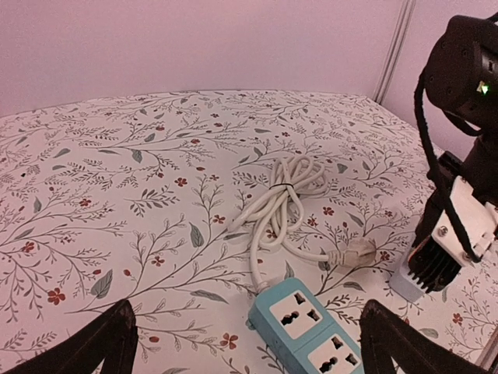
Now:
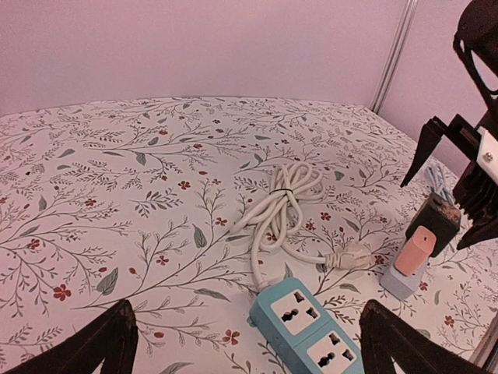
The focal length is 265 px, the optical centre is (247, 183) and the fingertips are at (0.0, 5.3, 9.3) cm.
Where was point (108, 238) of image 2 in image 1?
[102, 239]
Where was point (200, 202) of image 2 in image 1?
[197, 199]
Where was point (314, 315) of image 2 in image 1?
[316, 317]
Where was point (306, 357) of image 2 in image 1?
[307, 362]
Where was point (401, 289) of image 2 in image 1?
[408, 286]
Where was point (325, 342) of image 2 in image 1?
[327, 346]
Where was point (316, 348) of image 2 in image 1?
[317, 353]
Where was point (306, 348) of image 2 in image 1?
[307, 353]
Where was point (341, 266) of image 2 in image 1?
[345, 263]
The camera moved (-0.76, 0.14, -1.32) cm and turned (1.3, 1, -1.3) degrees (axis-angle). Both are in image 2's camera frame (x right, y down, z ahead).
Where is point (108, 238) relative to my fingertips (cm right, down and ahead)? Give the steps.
Match in image 1: (102, 239)
Lens distortion: too large to triangulate
Depth ~ 25.7 cm
Right of the camera ~ -15.0 cm
Down from the camera ~ 6.1 cm
Offset = (right, down, depth) - fingertips = (-15.0, 6.1, 25.7) - (0.0, 5.3, 9.3) = (-15.0, 0.8, 16.4) cm
Would closing now pinch that exact spot? no
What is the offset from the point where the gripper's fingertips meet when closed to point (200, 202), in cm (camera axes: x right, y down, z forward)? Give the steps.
Match in image 1: (197, 199)
Lens distortion: small
Corrected for the turn = (197, 199) rotated by (-1.3, -1, 1.3) degrees = (192, 204)
Disparity in x = 192 - 200 = -8 px, too small to triangulate
Depth ~ 33.1 cm
Right of the camera = (x - centre x) * depth / focal length = (200 - 247) * 33.1 / 265 = -5.9 cm
Down from the camera = (y - centre y) * depth / focal length = (202 - 183) * 33.1 / 265 = 2.4 cm
Offset = (right, down, depth) - fingertips = (-5.9, 2.4, 33.1) - (0.0, 5.3, 9.3) = (-5.9, -2.9, 23.8) cm
Would closing now pinch that exact spot? no
